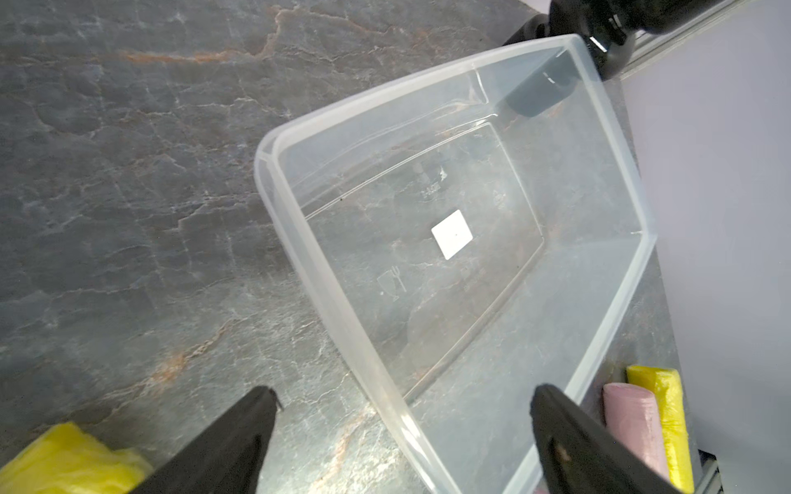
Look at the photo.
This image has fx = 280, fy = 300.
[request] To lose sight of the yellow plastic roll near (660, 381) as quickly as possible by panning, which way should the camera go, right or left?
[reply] left
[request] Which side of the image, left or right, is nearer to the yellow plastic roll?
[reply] right
